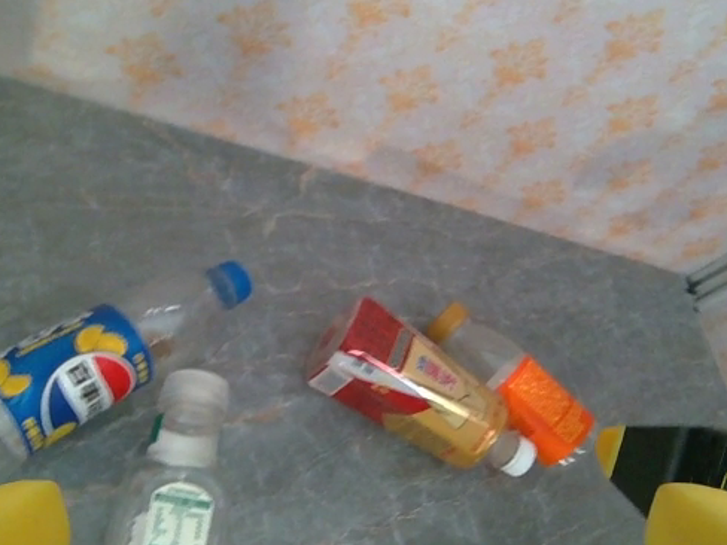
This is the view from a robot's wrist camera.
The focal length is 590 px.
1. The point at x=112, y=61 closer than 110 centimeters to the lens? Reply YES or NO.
YES.
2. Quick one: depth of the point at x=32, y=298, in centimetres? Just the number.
36.5
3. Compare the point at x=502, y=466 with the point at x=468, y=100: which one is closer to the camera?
point at x=502, y=466
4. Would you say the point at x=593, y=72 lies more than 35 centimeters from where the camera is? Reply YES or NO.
YES.
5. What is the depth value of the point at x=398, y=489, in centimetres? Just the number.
42.3
